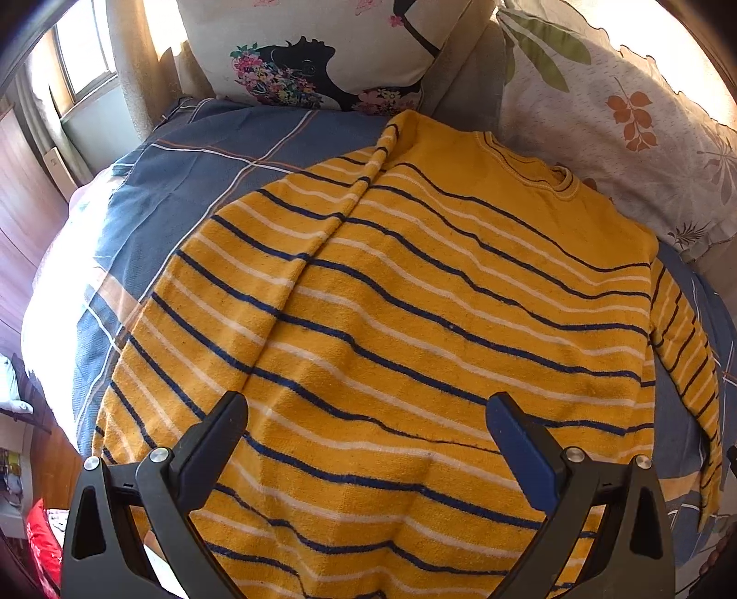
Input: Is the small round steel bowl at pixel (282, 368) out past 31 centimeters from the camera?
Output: Not in this picture.
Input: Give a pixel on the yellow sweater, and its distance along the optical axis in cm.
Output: (415, 300), 18.8 centimeters
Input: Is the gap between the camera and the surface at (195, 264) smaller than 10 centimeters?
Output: Nope.
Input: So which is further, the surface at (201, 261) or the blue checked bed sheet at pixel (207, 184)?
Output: blue checked bed sheet at pixel (207, 184)
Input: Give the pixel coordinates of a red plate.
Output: No red plate in this image.
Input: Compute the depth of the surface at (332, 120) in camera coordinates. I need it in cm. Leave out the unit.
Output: 30.1
